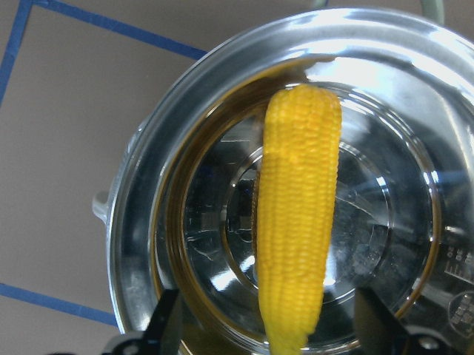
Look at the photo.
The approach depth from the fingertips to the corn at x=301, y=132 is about thirty-seven millimetres.
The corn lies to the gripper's right.
